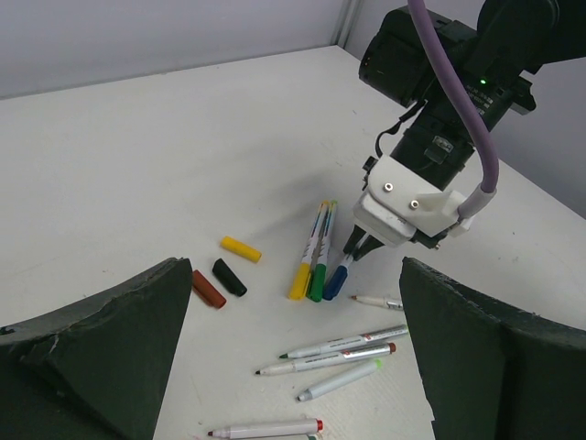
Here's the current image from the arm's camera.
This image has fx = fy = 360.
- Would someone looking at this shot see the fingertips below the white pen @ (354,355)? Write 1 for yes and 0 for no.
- 0.
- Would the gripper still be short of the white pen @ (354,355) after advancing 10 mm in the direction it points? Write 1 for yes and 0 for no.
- 1
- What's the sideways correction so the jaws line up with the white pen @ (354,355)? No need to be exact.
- Right by 54 mm.
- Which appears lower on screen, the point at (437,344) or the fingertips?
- The point at (437,344).
